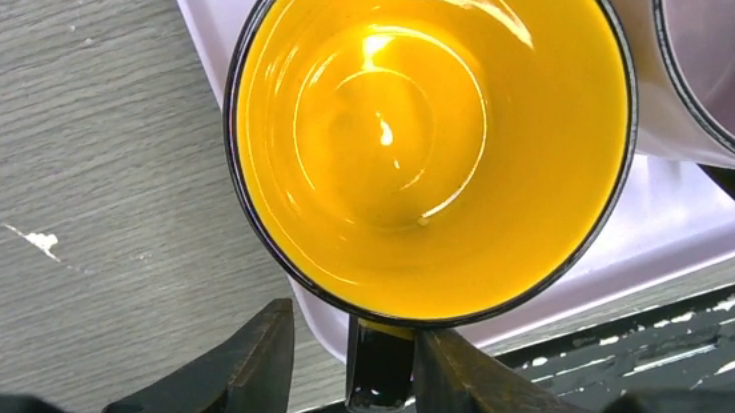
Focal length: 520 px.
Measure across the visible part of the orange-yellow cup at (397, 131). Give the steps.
True size ≈ 8.0 cm
Opposite edges: (225, 131), (634, 131)
Size in the image = 634 − 225 = 409 px
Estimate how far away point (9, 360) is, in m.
0.207
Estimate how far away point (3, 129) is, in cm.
18.6
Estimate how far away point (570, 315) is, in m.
0.200
